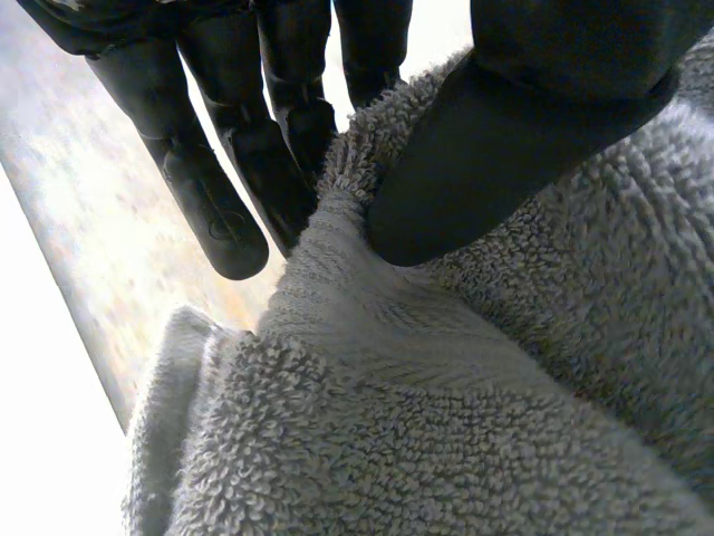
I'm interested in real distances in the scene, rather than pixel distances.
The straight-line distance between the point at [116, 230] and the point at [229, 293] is 0.215 m.
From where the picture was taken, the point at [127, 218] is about 0.679 m away.
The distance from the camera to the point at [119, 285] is 0.648 m.
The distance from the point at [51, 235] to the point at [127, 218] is 0.126 m.
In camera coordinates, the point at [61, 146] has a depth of 0.724 m.
